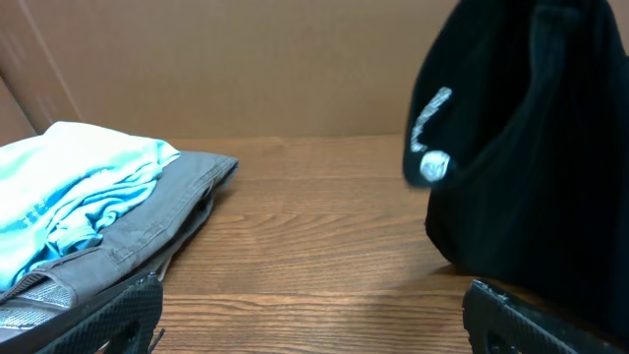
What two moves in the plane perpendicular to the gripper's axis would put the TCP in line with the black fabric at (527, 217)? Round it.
right 16 centimeters, down 6 centimeters
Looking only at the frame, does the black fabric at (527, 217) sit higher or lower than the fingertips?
higher
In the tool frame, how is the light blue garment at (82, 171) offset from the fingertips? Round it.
left 23 centimeters, down 6 centimeters, forward 21 centimeters
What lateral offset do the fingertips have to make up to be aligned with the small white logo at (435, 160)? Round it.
right 6 centimeters
